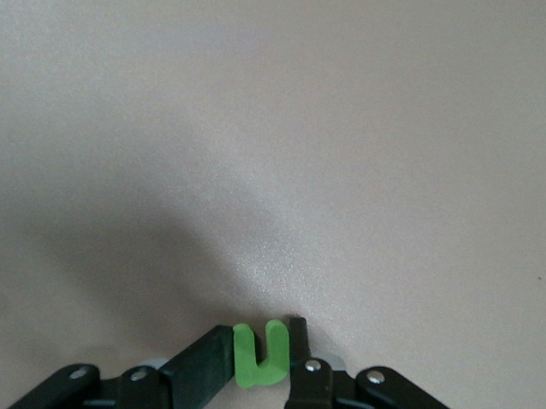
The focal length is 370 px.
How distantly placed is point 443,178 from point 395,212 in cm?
3.2

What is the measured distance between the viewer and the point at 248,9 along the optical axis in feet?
0.542

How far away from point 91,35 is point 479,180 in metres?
0.190

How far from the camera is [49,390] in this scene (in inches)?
4.18

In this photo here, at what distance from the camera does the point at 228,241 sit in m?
0.154

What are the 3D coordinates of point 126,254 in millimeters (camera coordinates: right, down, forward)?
(-58, 20, 146)

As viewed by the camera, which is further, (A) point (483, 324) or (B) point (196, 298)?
(A) point (483, 324)

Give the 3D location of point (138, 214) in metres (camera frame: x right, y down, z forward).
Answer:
(-0.054, 0.004, 0.148)

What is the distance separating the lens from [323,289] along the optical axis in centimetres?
16.0

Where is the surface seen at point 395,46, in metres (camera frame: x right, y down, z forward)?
(0.061, -0.078, 0.179)

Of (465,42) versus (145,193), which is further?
(465,42)

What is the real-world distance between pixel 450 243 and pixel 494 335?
51mm

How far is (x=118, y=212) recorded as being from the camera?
0.482 ft

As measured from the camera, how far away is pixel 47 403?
0.328 ft

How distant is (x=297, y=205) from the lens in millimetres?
162

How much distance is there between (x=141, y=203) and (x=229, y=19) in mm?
90

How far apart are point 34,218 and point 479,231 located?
0.198 meters

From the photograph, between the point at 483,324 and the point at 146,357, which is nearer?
the point at 146,357

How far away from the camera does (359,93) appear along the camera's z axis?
6.79 inches

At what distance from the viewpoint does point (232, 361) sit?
0.475ft

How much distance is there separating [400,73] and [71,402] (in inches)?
7.29
